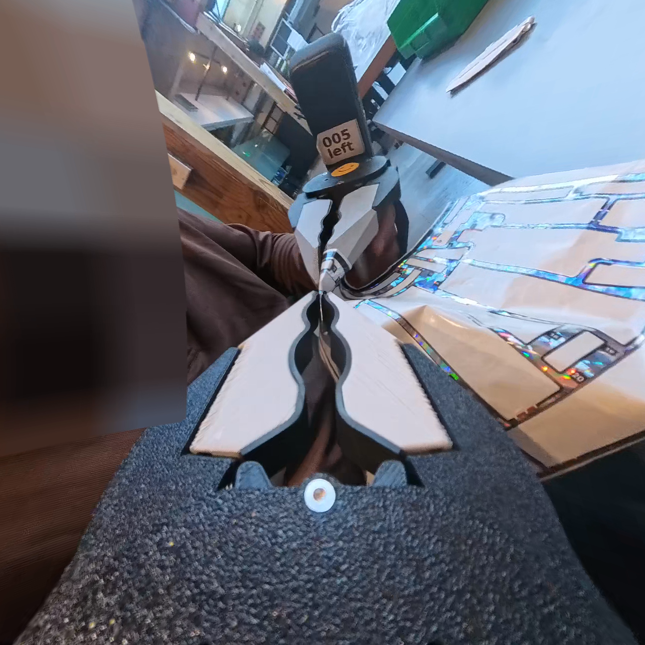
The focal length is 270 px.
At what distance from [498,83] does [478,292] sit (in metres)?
0.265

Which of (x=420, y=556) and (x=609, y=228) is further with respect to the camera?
(x=609, y=228)

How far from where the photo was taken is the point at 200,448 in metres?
0.064

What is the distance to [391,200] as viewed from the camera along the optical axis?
0.190m

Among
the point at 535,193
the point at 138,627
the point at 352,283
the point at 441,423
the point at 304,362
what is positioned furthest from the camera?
the point at 352,283

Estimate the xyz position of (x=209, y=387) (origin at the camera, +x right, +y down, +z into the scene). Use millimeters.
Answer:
(-33, 19, 80)

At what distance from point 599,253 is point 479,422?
10.9 cm

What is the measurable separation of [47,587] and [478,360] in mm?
267

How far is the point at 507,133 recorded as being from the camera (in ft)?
0.712

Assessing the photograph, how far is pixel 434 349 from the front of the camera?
0.123 m

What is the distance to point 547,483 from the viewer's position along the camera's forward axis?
0.125 meters

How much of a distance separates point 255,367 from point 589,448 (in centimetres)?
11.0

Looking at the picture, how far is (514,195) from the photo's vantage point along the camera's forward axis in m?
0.175

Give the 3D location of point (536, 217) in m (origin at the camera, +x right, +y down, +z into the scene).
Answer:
(0.121, -0.060, 0.153)

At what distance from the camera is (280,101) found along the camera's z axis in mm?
4462

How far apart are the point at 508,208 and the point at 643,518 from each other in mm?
165

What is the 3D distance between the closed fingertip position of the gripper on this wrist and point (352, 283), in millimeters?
100

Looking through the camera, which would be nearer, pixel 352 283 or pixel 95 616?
pixel 95 616

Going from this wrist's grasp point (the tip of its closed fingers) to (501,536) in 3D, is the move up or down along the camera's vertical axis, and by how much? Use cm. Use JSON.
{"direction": "down", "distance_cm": 5.1}

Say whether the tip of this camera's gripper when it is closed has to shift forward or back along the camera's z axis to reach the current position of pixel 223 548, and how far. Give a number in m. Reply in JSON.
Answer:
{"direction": "back", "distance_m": 0.108}

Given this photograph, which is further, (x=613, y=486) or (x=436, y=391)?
(x=613, y=486)

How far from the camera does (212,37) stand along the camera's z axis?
405.4 centimetres

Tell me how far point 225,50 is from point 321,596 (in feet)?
19.734

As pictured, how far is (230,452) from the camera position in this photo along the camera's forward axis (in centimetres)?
6.3

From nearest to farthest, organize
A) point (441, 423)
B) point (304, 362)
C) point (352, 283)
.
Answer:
point (441, 423)
point (304, 362)
point (352, 283)

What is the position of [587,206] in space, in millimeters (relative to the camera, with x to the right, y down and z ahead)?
(131, -57, 134)

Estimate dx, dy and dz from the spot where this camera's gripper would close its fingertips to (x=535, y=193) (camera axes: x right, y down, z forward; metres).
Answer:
(0.128, -0.063, 0.009)
